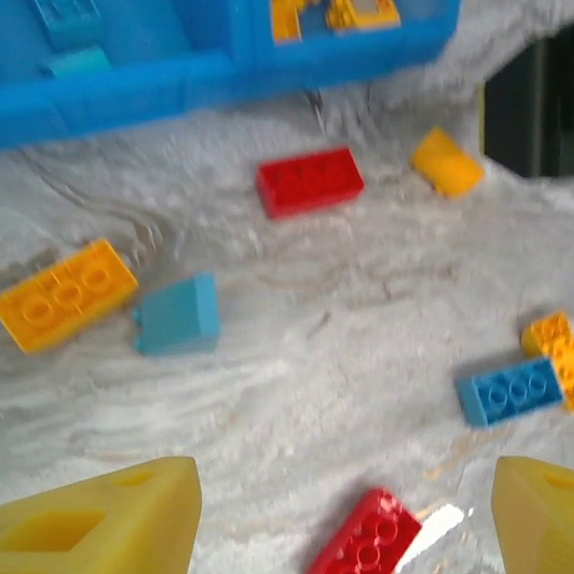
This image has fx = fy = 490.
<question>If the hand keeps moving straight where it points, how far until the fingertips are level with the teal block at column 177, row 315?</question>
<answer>6.0 inches</answer>
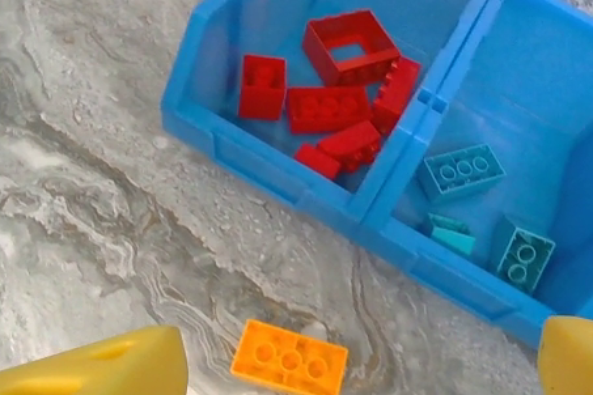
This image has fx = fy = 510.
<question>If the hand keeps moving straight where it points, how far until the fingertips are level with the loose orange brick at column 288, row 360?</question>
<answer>5.9 inches</answer>
